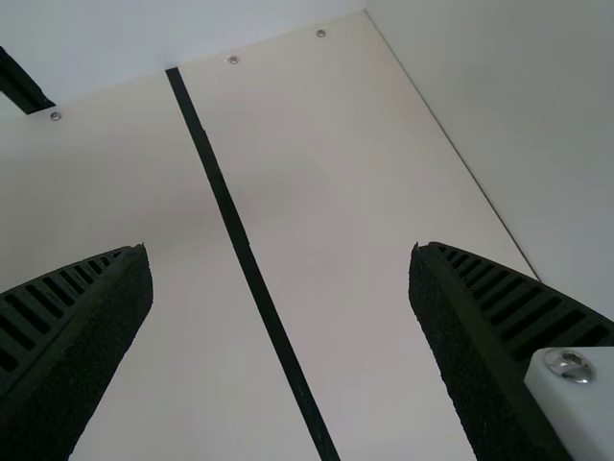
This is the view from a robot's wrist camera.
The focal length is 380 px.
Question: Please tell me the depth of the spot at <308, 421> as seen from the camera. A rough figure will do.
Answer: 391 mm

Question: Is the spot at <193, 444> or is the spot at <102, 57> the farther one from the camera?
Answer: the spot at <102, 57>

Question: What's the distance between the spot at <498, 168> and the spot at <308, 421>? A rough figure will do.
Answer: 361 mm

